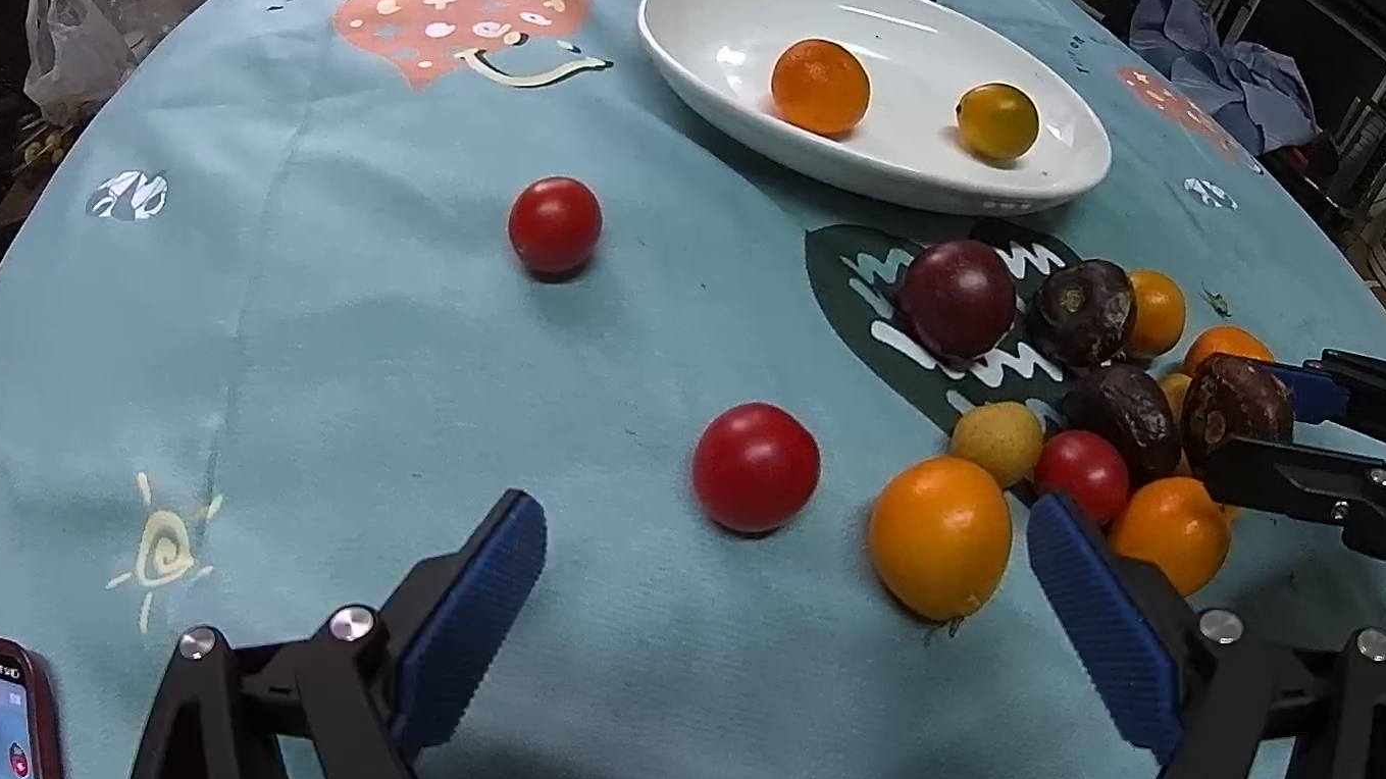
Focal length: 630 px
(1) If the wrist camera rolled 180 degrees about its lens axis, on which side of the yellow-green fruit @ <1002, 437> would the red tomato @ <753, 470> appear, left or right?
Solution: right
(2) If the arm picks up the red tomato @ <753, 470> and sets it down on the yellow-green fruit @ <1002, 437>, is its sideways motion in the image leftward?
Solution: no
